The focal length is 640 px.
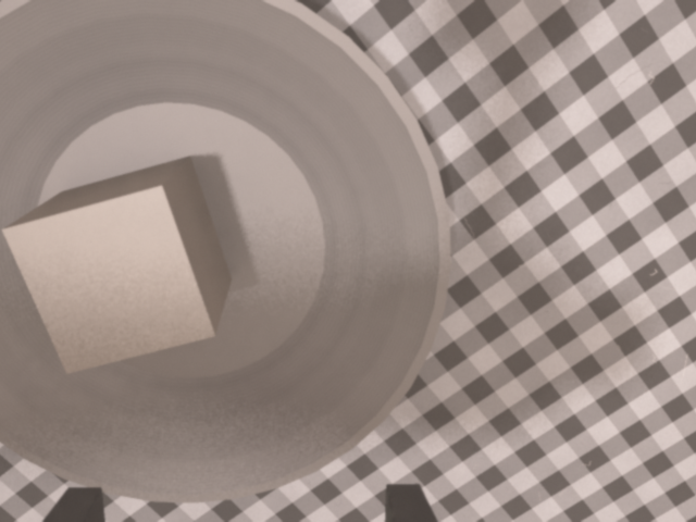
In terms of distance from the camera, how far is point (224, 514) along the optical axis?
22.4cm

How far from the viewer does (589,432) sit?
22.2 centimetres

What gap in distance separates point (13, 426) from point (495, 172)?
16.0 cm

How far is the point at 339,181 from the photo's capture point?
0.586ft

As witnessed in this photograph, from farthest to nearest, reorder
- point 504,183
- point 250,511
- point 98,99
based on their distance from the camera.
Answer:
point 250,511 → point 504,183 → point 98,99

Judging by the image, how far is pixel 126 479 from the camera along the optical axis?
192 mm

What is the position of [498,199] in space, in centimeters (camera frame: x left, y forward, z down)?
(-4.4, 19.3, -1.8)

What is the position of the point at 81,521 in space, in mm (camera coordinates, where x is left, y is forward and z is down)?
(49, 116, 48)

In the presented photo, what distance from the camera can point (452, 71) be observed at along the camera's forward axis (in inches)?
7.07

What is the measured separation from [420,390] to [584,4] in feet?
0.406

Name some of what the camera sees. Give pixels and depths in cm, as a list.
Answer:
- plate [277,201]: 18.4 cm
- cube [124,265]: 14.7 cm

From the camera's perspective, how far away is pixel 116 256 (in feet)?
0.480

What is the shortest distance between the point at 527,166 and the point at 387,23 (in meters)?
0.058

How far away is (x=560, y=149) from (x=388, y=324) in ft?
0.232

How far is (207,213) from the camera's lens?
0.591 ft

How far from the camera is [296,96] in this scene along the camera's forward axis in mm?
167

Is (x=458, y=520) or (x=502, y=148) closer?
(x=502, y=148)
